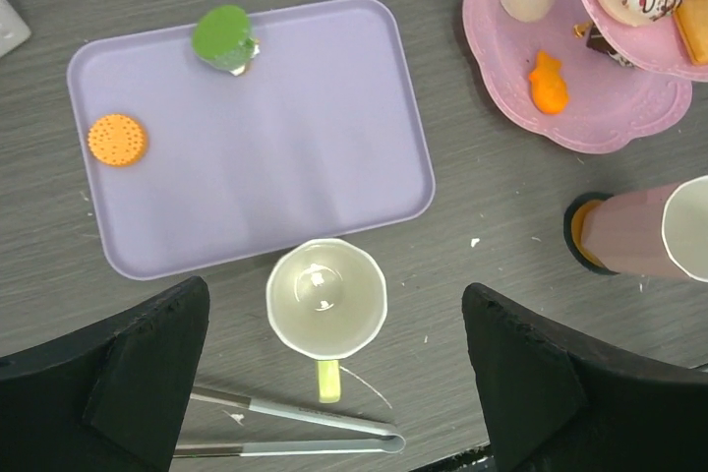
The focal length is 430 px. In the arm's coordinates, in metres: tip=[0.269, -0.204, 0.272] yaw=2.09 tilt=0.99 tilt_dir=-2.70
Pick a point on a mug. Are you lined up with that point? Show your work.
Mug: pixel (326, 298)
Going straight down, the gripper lands at: (305, 287)
Error right in the image ≈ 0.020 m
Error up in the image ≈ -0.009 m
Image right, in the arm's axes = (cos(yaw), sin(yaw)) = (cos(2.09), sin(2.09)) = (-0.496, 0.868)
Image up, in the arm's axes = (-sin(yaw), cos(yaw)) = (-0.868, -0.496)
Move = error right × image right + error up × image up = 0.020 × (-0.496, 0.868) + (-0.009) × (-0.868, -0.496) = (-0.002, 0.022) m
New position = tip + move = (0.269, -0.204) + (-0.002, 0.022) = (0.267, -0.182) m
Distance to move = √((-0.002)² + 0.022²) = 0.022 m
Lined up (within 0.02 m)? 0.022 ≥ 0.02, so no
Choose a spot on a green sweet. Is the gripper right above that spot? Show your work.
Green sweet: pixel (222, 35)
Going straight down, the gripper lands at: (305, 287)
Error right in the image ≈ -0.075 m
Error up in the image ≈ 0.215 m
Image right, in the arm's axes = (cos(yaw), sin(yaw)) = (cos(2.09), sin(2.09)) = (-0.496, 0.868)
Image up, in the arm's axes = (-sin(yaw), cos(yaw)) = (-0.868, -0.496)
Move = error right × image right + error up × image up = -0.075 × (-0.496, 0.868) + 0.215 × (-0.868, -0.496) = (-0.149, -0.172) m
New position = tip + move = (0.269, -0.204) + (-0.149, -0.172) = (0.120, -0.376) m
Distance to move = √((-0.149)² + (-0.172)²) = 0.228 m
Lined up (within 0.02 m)? 0.228 ≥ 0.02, so no
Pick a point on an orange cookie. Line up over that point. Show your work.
Orange cookie: pixel (117, 138)
Going straight down, the gripper lands at: (305, 287)
Error right in the image ≈ -0.169 m
Error up in the image ≈ 0.132 m
Image right, in the arm's axes = (cos(yaw), sin(yaw)) = (cos(2.09), sin(2.09)) = (-0.496, 0.868)
Image up, in the arm's axes = (-sin(yaw), cos(yaw)) = (-0.868, -0.496)
Move = error right × image right + error up × image up = -0.169 × (-0.496, 0.868) + 0.132 × (-0.868, -0.496) = (-0.031, -0.212) m
New position = tip + move = (0.269, -0.204) + (-0.031, -0.212) = (0.238, -0.416) m
Distance to move = √((-0.031)² + (-0.212)²) = 0.214 m
Lined up to begin with (within 0.02 m)? 0.214 ≥ 0.02, so no
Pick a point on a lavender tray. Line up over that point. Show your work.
Lavender tray: pixel (317, 147)
Going straight down, the gripper lands at: (305, 287)
Error right in the image ≈ 0.009 m
Error up in the image ≈ 0.133 m
Image right, in the arm's axes = (cos(yaw), sin(yaw)) = (cos(2.09), sin(2.09)) = (-0.496, 0.868)
Image up, in the arm's axes = (-sin(yaw), cos(yaw)) = (-0.868, -0.496)
Move = error right × image right + error up × image up = 0.009 × (-0.496, 0.868) + 0.133 × (-0.868, -0.496) = (-0.120, -0.058) m
New position = tip + move = (0.269, -0.204) + (-0.120, -0.058) = (0.149, -0.262) m
Distance to move = √((-0.120)² + (-0.058)²) = 0.133 m
Lined up to begin with (within 0.02 m)? 0.133 ≥ 0.02, so no
